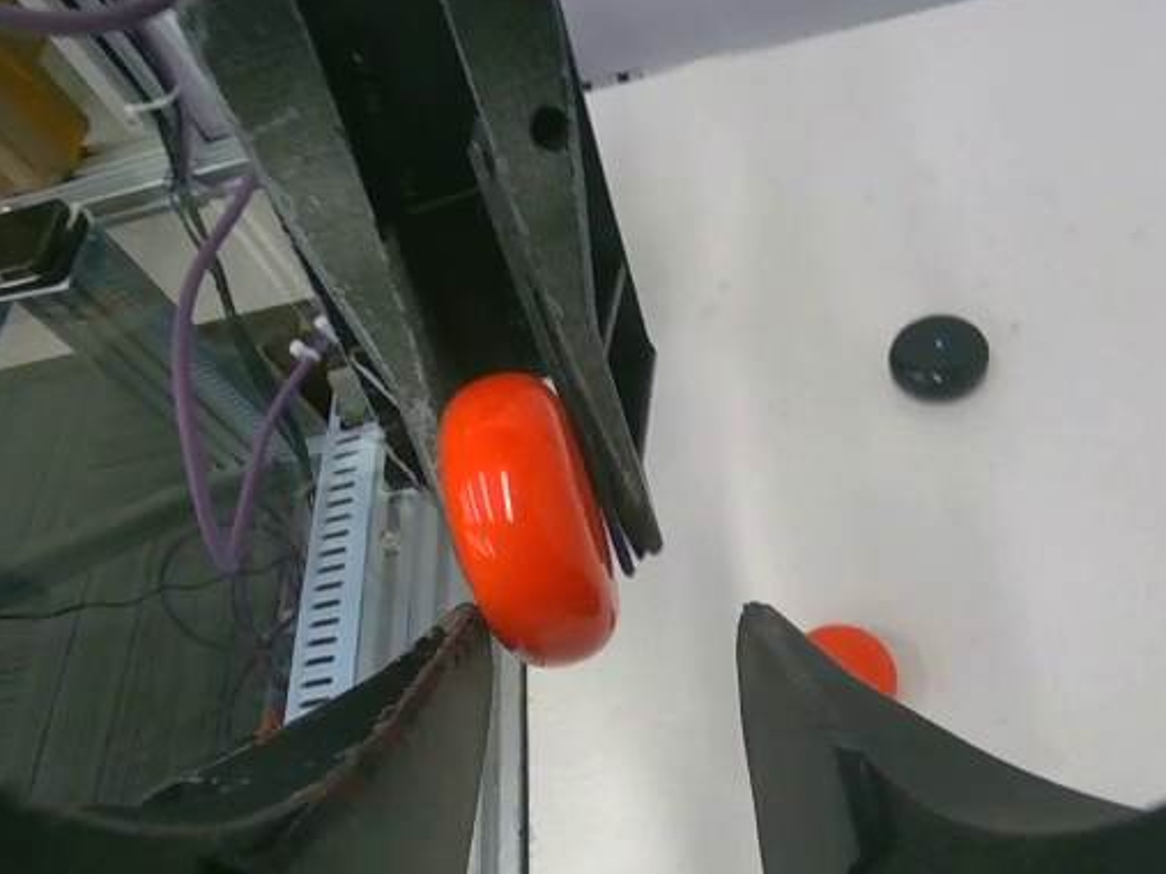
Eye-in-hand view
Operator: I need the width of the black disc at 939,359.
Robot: 48 mm.
